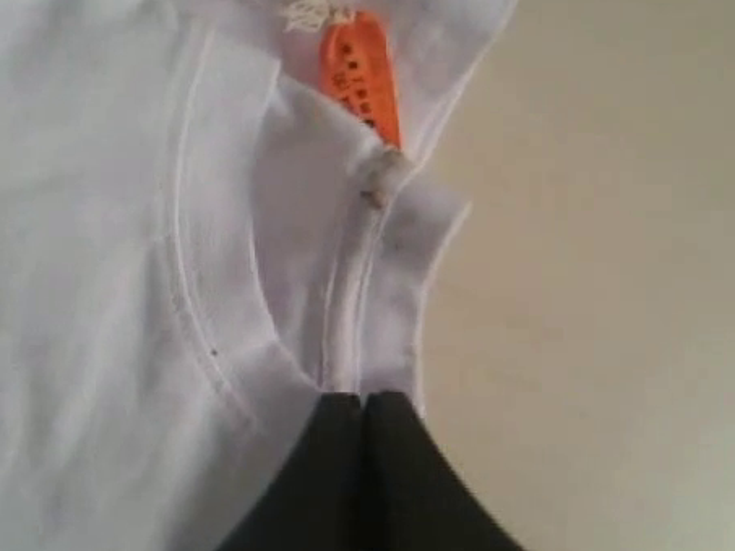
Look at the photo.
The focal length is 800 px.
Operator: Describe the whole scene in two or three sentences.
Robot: A piece of white fabric with stitched seams lies on a plain pale tan surface, with an orange tag bearing dark markings near the top. A dark gripper reaches in from the bottom edge, its tip close to the folded edges of the cloth.
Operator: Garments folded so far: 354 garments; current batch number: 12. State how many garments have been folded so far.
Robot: So far, 354 garments have been folded.
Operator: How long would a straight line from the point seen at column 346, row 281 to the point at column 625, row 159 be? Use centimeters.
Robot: 10.9 centimetres
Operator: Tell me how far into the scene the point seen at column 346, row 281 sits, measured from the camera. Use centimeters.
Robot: 20.4 centimetres
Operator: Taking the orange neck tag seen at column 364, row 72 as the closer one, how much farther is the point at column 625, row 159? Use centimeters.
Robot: 4.4 centimetres
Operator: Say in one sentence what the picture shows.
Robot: The picture shows a dark gripper at the edge of a white stitched cloth item with an orange tag, lying on a pale surface.
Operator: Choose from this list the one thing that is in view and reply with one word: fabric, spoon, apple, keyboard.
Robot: Fabric
